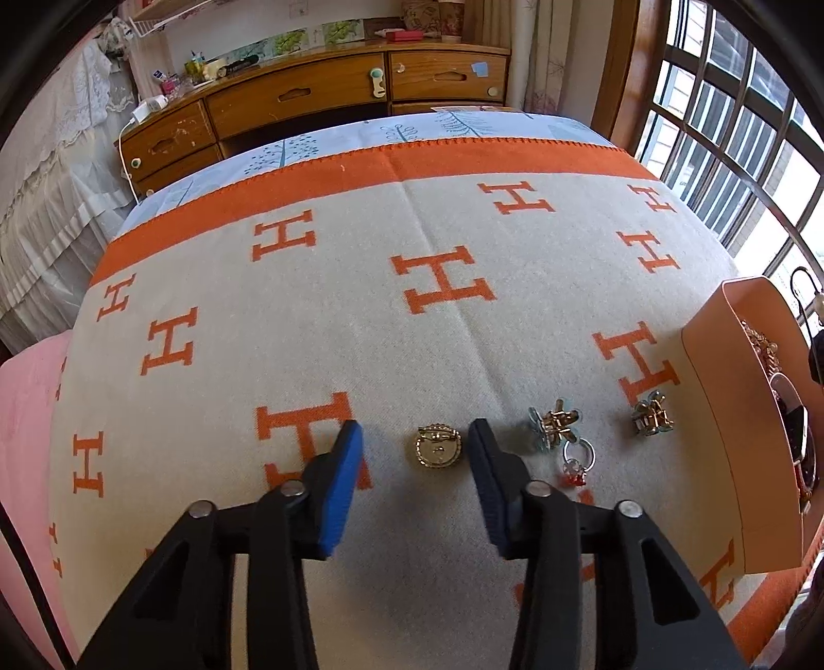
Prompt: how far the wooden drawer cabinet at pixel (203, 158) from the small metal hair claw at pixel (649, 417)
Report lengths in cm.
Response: 107.5

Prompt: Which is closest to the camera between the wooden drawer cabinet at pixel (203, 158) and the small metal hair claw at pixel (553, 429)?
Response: small metal hair claw

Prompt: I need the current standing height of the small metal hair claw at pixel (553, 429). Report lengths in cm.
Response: 1.6

